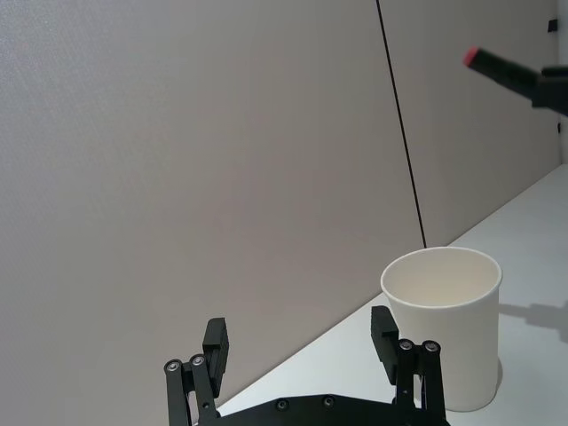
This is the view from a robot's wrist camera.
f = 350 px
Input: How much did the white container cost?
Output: The photo can't show what the white container cost.
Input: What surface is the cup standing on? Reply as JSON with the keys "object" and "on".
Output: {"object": "cup", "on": "white surface"}
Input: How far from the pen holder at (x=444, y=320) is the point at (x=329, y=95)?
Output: Somewhere around 258 millimeters.
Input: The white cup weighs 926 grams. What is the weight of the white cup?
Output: The white cup weighs 926 grams.
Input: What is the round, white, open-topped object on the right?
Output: A cup
